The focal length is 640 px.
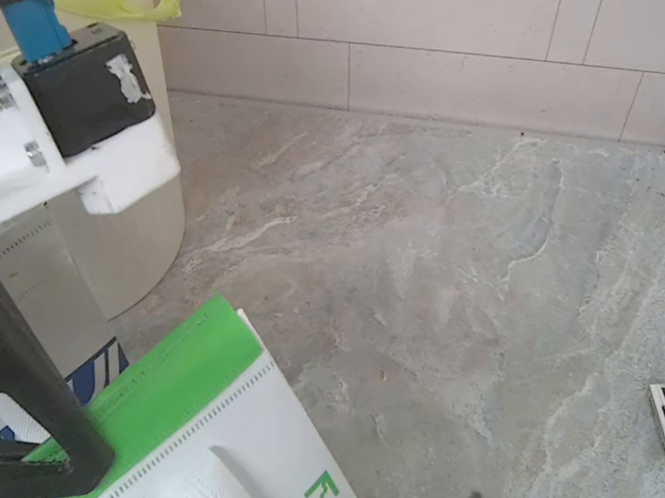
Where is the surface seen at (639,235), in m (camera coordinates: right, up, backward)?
(0.284, 0.015, -0.605)

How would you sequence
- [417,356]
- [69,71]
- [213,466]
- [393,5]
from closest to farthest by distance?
[69,71], [213,466], [417,356], [393,5]

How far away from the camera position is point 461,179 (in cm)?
65.6

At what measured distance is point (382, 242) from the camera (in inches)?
23.96

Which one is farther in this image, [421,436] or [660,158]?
[660,158]

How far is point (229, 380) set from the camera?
26.1cm

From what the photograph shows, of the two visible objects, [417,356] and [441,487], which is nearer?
[441,487]

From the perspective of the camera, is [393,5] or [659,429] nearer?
[659,429]

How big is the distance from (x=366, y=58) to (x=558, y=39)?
0.673 ft

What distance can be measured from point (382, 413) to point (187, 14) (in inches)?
17.98

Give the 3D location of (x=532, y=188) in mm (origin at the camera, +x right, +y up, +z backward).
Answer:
(199, 59, -646)

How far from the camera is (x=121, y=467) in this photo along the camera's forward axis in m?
0.24

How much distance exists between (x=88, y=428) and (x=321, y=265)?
37.3 centimetres

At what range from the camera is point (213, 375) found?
0.856 ft

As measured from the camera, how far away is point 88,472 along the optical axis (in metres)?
0.23

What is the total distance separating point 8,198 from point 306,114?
22.25 inches

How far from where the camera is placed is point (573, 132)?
0.73m

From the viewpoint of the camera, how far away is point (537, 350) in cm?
53.8

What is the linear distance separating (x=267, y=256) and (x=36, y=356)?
1.272ft

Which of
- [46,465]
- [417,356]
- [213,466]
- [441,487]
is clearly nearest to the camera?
[46,465]

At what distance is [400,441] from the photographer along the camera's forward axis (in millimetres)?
494

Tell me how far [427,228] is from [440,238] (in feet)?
0.06

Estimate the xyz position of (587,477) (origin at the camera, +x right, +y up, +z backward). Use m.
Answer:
(0.178, -0.147, -0.478)
